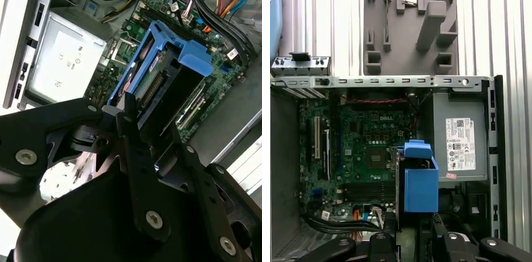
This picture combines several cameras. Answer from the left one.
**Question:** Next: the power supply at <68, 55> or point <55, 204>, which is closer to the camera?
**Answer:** point <55, 204>

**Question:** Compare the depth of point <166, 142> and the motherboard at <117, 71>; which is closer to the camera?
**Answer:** point <166, 142>

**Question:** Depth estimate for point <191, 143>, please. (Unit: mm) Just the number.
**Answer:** 493

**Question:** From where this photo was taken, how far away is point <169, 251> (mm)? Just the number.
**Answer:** 65

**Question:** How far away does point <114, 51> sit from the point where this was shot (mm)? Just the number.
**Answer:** 396

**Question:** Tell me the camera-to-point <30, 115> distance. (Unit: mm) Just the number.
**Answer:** 85

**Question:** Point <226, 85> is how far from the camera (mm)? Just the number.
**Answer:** 440

